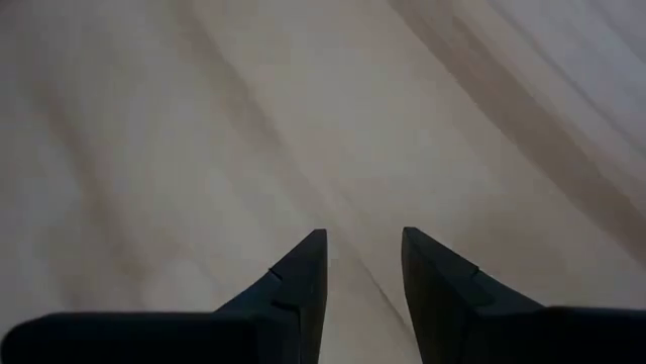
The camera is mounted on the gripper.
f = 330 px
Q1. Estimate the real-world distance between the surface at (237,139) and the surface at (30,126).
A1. 17.4 cm

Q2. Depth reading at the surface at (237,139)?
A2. 22.2 cm

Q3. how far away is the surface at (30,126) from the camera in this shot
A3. 25.3 cm

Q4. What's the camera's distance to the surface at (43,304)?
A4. 22.7 cm

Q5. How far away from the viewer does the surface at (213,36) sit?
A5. 23.7 cm

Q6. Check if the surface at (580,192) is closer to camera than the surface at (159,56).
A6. yes

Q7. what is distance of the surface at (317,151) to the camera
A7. 21.1 cm

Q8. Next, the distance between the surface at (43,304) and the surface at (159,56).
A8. 19.5 cm

